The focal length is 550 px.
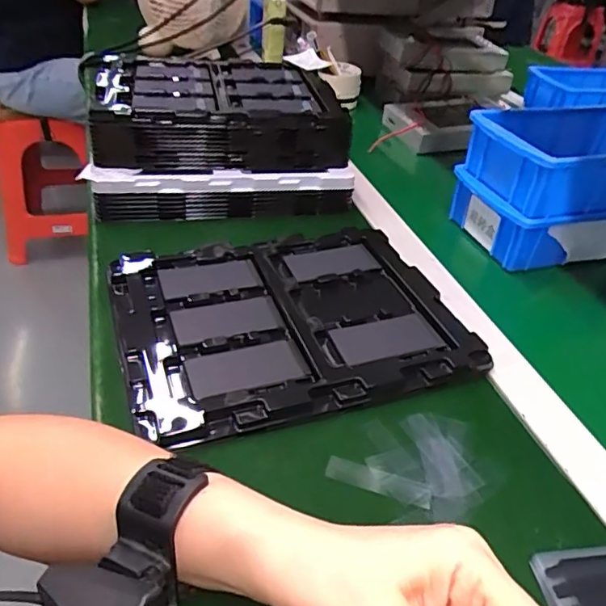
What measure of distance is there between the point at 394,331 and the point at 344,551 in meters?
0.257

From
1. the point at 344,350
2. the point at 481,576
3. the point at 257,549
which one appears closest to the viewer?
the point at 481,576

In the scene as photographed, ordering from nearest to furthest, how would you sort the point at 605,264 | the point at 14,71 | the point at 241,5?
the point at 605,264 < the point at 241,5 < the point at 14,71

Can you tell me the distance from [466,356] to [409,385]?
5.9 cm

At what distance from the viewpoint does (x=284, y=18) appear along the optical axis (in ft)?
3.241

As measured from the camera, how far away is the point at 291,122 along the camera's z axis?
23.40 inches

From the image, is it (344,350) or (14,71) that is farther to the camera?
(14,71)

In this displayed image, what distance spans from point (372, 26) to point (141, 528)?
943mm

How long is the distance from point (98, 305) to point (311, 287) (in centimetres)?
18.7

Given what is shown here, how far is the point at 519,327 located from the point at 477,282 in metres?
0.067

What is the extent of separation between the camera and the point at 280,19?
0.984 m

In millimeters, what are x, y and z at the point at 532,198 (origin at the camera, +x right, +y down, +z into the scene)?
(219, -100, 524)

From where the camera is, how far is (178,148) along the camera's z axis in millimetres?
577

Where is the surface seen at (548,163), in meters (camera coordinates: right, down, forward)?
(0.225, -0.128, 0.503)

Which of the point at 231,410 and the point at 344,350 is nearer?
the point at 231,410

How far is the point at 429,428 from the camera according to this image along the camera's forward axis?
0.396 m

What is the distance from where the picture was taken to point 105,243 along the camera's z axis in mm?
549

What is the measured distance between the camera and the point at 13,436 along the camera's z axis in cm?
30.6

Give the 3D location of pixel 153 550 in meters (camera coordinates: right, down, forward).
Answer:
(-0.069, 0.114, 0.253)

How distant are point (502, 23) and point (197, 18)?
108.9 centimetres

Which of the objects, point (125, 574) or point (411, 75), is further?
point (411, 75)

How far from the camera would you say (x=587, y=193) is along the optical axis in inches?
21.24

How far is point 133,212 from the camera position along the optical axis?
58.5 centimetres
